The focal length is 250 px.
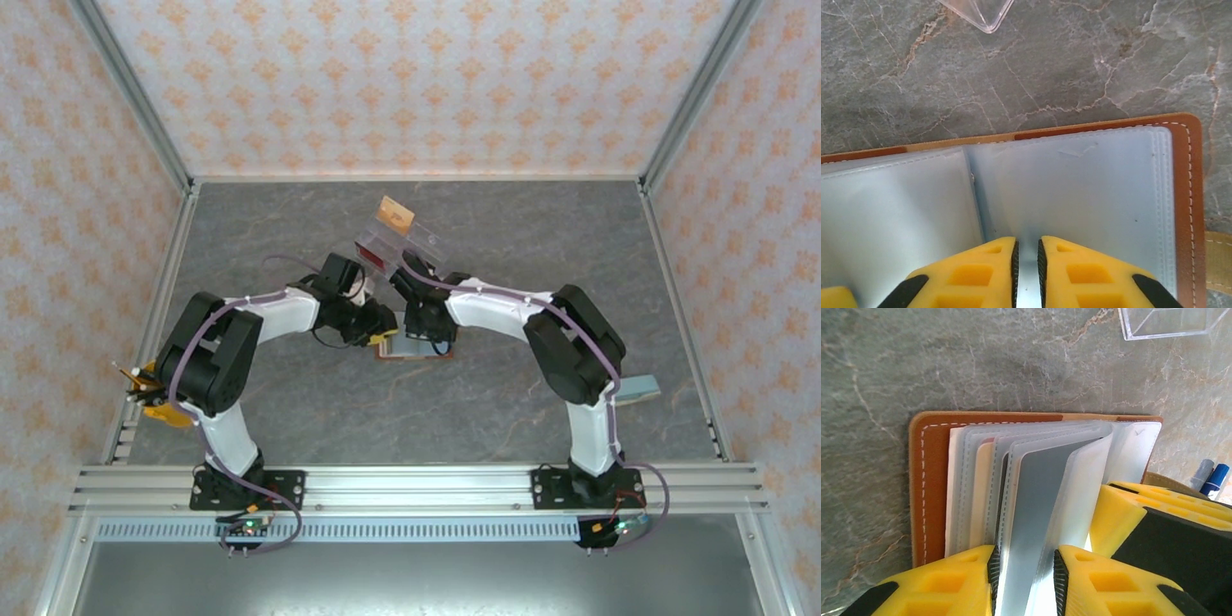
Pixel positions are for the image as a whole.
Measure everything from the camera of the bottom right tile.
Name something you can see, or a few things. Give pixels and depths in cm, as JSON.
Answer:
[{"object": "card holder", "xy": [926, 475], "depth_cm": 7.4}]

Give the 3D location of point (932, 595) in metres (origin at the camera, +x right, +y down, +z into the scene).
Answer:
(-0.021, 0.031, 0.058)

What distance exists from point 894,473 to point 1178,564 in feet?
0.336

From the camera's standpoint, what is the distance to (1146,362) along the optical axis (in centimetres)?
13.6

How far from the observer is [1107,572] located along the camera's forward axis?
70 mm

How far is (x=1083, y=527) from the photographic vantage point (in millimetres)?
118

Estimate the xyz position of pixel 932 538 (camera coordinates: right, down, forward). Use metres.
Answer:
(-0.030, 0.025, 0.084)

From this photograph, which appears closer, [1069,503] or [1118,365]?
[1069,503]

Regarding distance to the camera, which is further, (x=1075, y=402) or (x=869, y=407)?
(x=1075, y=402)

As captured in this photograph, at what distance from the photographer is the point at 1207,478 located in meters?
0.368

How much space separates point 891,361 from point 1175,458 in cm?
24.5

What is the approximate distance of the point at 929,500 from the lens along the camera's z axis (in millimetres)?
78

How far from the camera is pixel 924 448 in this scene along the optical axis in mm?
71

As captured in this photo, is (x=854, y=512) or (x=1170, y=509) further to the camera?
(x=1170, y=509)

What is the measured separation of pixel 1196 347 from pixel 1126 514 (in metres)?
0.142

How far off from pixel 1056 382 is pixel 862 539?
0.275ft

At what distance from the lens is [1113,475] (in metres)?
0.148

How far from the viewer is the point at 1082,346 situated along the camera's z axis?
0.100 m
